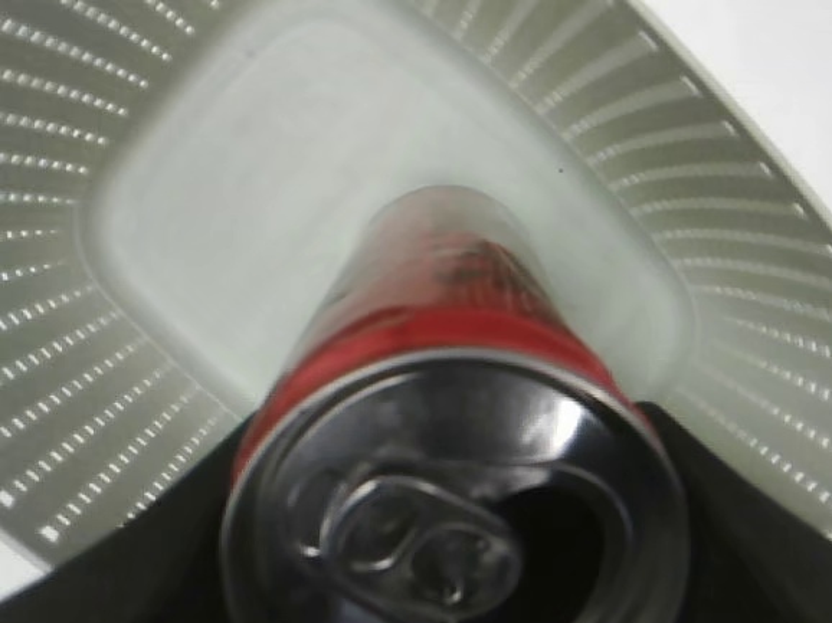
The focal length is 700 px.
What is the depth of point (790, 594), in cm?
6.8
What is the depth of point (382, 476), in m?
0.079
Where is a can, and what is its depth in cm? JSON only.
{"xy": [455, 510], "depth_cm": 8.0}
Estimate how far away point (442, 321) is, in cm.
8.6
